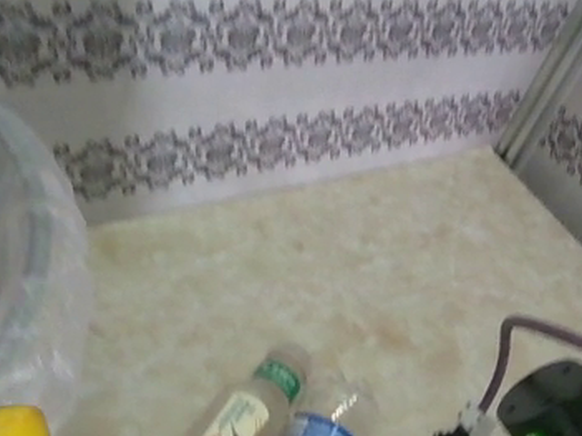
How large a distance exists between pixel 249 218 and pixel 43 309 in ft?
1.51

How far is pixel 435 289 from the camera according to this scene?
2.292 feet

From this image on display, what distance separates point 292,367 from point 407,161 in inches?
15.32

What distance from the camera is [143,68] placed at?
55.4 cm

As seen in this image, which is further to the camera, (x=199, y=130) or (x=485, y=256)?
(x=485, y=256)

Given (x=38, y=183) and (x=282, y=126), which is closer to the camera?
(x=38, y=183)

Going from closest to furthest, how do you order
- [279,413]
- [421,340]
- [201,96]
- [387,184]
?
[279,413]
[201,96]
[421,340]
[387,184]

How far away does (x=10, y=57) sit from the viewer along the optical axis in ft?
1.63

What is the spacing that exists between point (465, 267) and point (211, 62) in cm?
36.4

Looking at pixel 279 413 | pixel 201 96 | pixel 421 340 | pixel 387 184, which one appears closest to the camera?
pixel 279 413

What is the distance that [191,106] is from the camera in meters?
0.61

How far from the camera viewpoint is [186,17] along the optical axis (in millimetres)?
537

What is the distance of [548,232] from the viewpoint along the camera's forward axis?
0.81m

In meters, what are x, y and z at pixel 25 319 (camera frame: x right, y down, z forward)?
(-0.095, 0.036, 0.249)

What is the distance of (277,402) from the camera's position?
0.51 m

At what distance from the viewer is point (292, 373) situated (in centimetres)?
53.4

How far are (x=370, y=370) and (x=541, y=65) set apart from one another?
47.9 cm

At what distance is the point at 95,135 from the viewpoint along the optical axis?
58.0cm

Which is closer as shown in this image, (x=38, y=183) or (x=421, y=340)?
(x=38, y=183)

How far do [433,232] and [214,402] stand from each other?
366 mm

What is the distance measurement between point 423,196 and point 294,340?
0.29 m

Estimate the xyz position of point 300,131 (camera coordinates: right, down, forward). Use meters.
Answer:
(0.012, -0.092, 0.703)

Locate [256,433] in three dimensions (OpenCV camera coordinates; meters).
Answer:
(-0.024, 0.156, 0.480)
